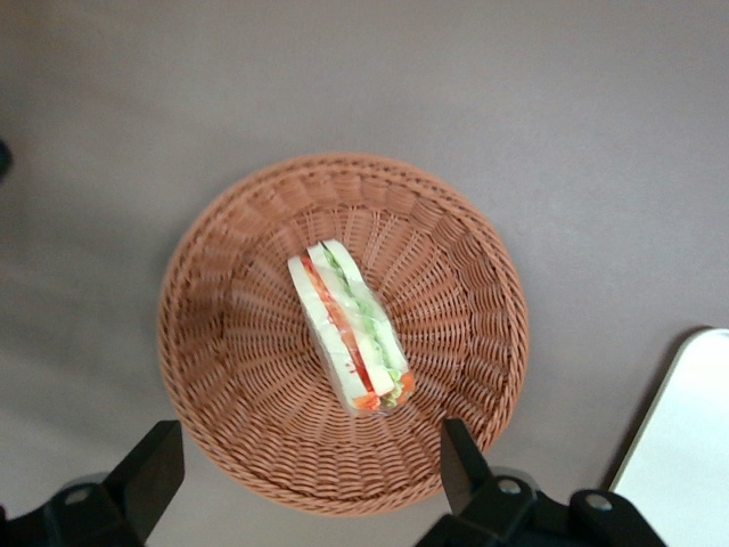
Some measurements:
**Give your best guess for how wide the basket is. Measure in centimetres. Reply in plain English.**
29.2 cm

